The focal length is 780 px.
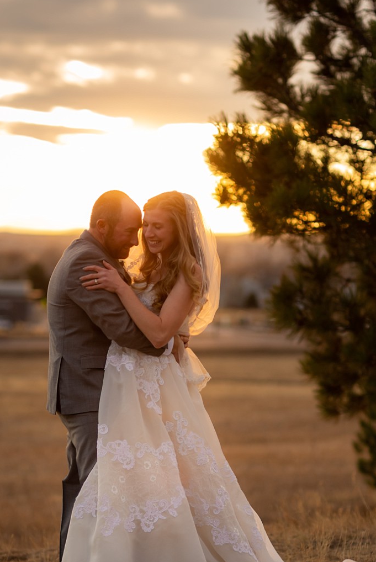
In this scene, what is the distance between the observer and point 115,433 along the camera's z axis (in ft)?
14.1

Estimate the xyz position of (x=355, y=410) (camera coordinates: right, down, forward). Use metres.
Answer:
(1.78, 1.38, 8.36)

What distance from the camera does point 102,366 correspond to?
444cm

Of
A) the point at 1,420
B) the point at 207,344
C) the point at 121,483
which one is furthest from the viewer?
the point at 207,344

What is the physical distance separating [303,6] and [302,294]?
297 cm

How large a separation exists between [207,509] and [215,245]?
4.93 feet

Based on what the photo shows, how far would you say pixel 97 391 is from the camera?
4.40m

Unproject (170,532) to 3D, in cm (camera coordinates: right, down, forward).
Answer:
(-9, 135, 419)

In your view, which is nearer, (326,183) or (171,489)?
(171,489)

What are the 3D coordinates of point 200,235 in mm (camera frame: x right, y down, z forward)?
(70, -264, 4527)

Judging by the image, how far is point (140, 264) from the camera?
474 centimetres

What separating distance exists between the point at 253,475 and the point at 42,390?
20.2 m

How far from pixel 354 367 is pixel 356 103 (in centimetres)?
267

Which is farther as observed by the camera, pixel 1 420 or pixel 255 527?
pixel 1 420

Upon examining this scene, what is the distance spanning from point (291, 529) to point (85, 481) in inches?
117

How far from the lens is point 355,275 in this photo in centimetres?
816

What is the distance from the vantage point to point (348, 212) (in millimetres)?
7061

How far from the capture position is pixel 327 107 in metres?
7.03

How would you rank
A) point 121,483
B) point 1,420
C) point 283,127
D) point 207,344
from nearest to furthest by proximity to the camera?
point 121,483 → point 283,127 → point 1,420 → point 207,344

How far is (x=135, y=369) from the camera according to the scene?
4458mm

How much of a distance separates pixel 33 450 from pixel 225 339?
5165cm

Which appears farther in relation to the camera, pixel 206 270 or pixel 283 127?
pixel 283 127

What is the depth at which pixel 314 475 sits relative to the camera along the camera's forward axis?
19058mm
